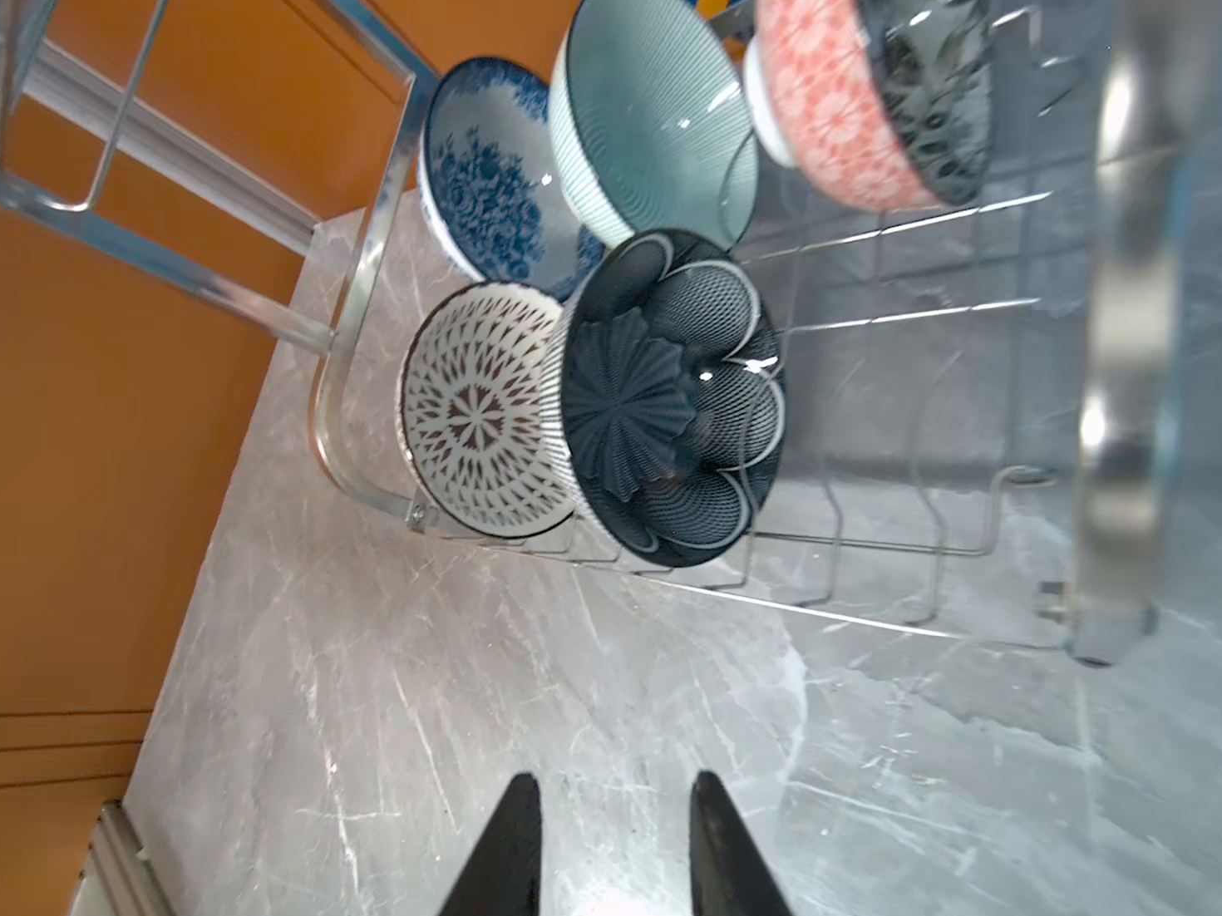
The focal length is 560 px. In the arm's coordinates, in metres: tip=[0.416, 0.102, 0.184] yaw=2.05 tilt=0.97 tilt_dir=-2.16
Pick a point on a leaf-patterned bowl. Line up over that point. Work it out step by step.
Leaf-patterned bowl: pixel (496, 210)
Going straight down, the gripper lands at: (861, 747)
Offset right in the picture ≈ -0.154 m
Offset up in the picture ≈ 0.277 m
Picture right, in the arm's axes = (cos(yaw), sin(yaw)) = (cos(2.05), sin(2.05)) = (-0.461, 0.887)
Picture up, in the arm's axes = (-sin(yaw), cos(yaw)) = (-0.887, -0.461)
Move = offset right × picture right + offset up × picture up = -0.154 × (-0.461, 0.887) + 0.277 × (-0.887, -0.461) = (-0.175, -0.264) m
Target = tip + move = (0.416, 0.102) + (-0.175, -0.264) = (0.241, -0.162) m
Distance to move = √((-0.175)² + (-0.264)²) = 0.317 m
Lined up to begin with (within 0.02 m)? 0.317 ≥ 0.02, so no
